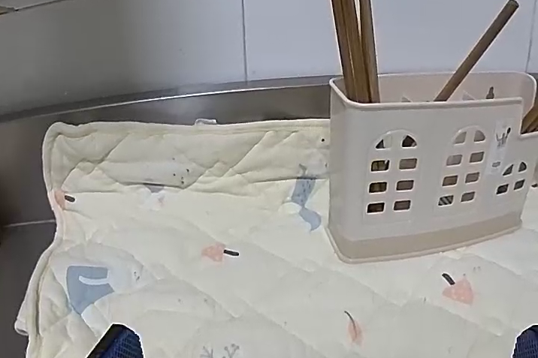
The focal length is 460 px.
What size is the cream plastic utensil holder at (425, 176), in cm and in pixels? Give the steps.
True span: about 15.6 cm
Edges: (433, 74), (437, 251)
Apparent span = sqrt((437 - 433)^2 + (251 - 74)^2) = 177 px
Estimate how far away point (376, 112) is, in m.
0.320
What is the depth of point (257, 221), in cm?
43.4
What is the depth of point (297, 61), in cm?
45.3
